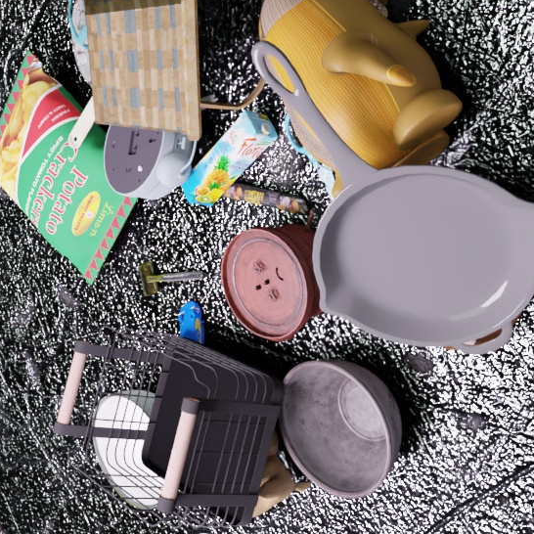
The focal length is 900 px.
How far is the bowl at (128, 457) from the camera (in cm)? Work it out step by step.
Endpoints: (123, 391), (134, 507)
Real size ≈ 15.3 cm
Apparent size = √((134 - 123)² + (507 - 391)²) = 117 px
Depth = focal length × real size / apparent size = 900 × 15.3 / 117 = 117.7 cm
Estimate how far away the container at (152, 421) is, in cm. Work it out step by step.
Endpoints: (61, 401), (269, 447)
Real size ≈ 23.1 cm
Apparent size = √((269 - 61)² + (447 - 401)²) = 213 px
Depth = focal length × real size / apparent size = 900 × 23.1 / 213 = 97.6 cm
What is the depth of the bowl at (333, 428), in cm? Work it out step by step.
Endpoints: (340, 360), (340, 496)
Real size ≈ 14.2 cm
Apparent size = 496 - 360 = 136 px
Depth = focal length × real size / apparent size = 900 × 14.2 / 136 = 94.0 cm
